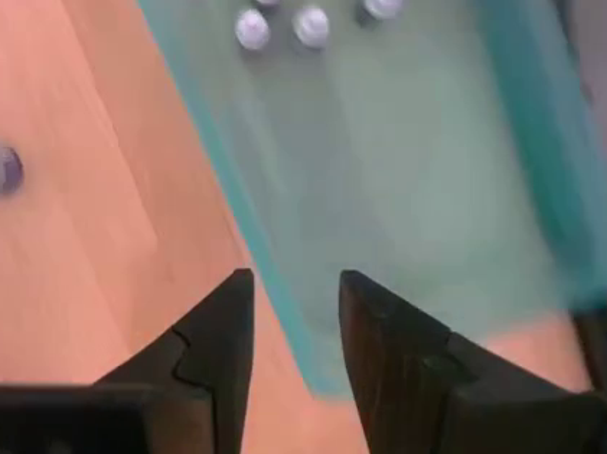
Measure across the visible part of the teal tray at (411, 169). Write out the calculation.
Actual span ≈ 20.1 cm
Endpoints: (221, 184), (570, 56)
Apparent span = √((570 − 221)² + (184 − 56)²) = 372 px
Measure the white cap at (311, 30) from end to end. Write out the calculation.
Actual span ≈ 2.1 cm
Endpoints: (311, 6), (311, 48)
Apparent span = 48 − 6 = 42 px
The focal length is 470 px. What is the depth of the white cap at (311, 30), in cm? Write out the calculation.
Depth = focal length × actual span / apparent span = 470 × 2.1 / 42 = 23.5 cm
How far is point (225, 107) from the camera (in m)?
0.30
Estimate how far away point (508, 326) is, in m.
0.25
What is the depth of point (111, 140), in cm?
30.0
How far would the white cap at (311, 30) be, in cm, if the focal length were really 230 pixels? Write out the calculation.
Depth = focal length × actual span / apparent span = 230 × 2.1 / 42 = 11.5 cm
